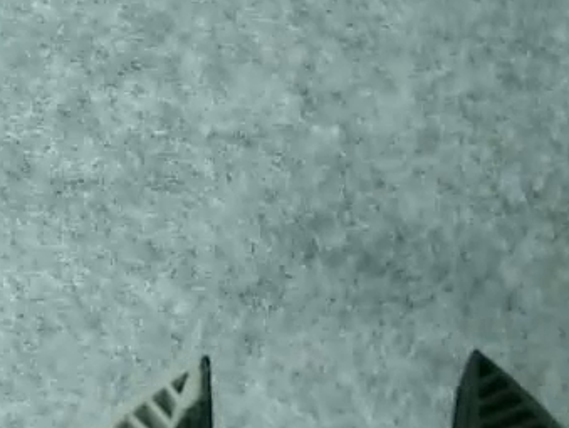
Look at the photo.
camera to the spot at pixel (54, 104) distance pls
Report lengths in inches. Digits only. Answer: 7.5
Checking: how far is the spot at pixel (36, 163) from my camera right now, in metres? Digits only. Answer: 0.190
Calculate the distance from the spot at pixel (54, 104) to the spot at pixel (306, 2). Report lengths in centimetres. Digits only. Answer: 6.8
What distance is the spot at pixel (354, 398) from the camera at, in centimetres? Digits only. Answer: 19.5
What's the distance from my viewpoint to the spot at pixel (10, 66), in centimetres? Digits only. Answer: 19.1
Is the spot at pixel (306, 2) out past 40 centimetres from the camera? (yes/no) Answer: no
